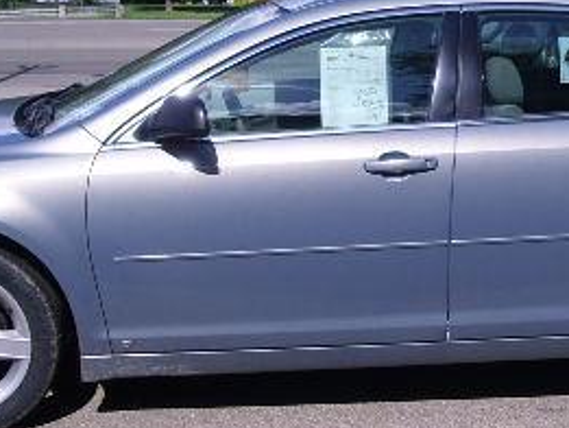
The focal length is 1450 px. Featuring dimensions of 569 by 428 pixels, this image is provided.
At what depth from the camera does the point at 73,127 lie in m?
5.50

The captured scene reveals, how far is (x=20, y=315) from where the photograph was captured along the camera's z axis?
5423mm

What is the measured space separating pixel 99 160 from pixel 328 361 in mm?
1127

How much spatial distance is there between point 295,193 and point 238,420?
0.97m

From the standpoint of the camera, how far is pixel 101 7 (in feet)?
239

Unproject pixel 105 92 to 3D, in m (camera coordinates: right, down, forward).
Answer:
(-0.70, -0.48, 5.77)

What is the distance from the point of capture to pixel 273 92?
5.47 m

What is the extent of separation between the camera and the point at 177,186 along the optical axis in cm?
532

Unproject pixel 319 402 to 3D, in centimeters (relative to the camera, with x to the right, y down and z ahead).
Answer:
(14, 75, 586)

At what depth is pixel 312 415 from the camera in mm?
5701

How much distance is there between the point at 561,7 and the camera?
554 centimetres

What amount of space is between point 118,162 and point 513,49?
5.09ft

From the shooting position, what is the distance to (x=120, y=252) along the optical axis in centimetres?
534

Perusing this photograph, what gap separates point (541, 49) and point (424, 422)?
59.2 inches

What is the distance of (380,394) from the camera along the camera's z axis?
5934 millimetres

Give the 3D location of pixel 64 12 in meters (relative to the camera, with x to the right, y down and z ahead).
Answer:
(-9.53, -8.78, 63.78)

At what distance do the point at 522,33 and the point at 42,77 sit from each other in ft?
63.9

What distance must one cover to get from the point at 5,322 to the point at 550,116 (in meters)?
2.18
